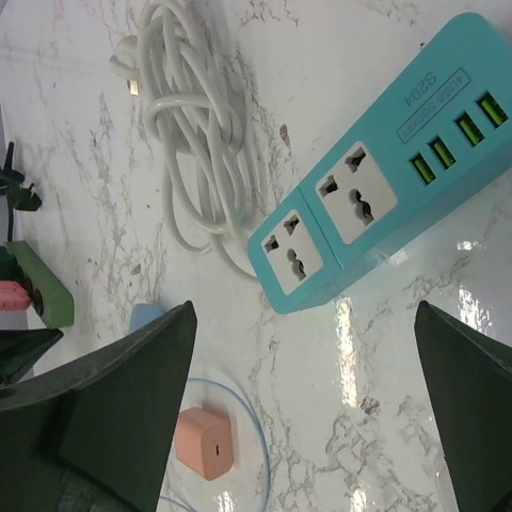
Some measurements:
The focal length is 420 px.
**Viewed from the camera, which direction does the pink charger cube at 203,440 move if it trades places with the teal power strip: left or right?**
Right.

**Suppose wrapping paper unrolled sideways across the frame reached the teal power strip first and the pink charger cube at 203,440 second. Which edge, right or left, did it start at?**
Right.

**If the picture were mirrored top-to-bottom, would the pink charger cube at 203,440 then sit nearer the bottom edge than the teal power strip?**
No.

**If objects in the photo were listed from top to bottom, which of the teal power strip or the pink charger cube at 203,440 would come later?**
The pink charger cube.

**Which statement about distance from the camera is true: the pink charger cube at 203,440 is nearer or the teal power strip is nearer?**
The teal power strip is nearer.

